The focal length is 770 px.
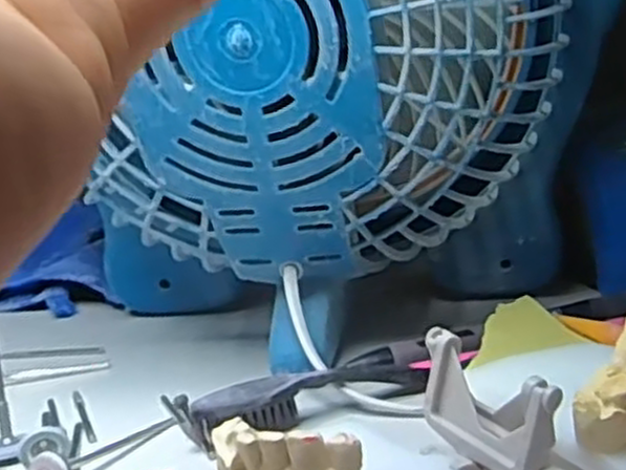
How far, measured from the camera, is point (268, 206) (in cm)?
26.0

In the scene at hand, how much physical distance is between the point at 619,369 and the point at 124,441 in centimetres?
15.4

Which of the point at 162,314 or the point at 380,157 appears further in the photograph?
the point at 162,314

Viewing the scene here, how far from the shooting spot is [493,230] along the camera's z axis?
0.340 metres

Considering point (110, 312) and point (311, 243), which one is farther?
point (110, 312)

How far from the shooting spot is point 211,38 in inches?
9.37

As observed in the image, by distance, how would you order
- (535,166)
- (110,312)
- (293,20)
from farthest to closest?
(110,312), (535,166), (293,20)

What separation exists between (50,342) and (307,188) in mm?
164

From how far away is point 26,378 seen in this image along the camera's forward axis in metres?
0.317

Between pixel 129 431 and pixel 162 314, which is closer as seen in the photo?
pixel 129 431

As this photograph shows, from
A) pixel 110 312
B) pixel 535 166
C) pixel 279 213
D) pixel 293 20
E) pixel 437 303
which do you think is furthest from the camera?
pixel 110 312

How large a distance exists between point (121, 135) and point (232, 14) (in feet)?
0.180

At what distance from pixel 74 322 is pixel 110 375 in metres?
0.082

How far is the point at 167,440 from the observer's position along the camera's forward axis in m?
0.252

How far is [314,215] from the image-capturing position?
260mm

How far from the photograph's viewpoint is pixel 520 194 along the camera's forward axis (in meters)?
0.332

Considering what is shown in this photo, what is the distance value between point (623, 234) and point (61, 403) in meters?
0.234

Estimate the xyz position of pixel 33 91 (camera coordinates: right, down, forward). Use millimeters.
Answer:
(-28, -15, 89)

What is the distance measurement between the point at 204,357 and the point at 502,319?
0.390 ft

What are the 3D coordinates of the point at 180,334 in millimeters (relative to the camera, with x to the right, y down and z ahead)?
(-55, 43, 355)

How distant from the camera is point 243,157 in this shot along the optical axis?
9.89 inches

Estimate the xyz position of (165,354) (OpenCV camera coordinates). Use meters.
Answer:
(-0.058, 0.049, 0.333)

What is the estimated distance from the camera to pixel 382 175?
0.250 m
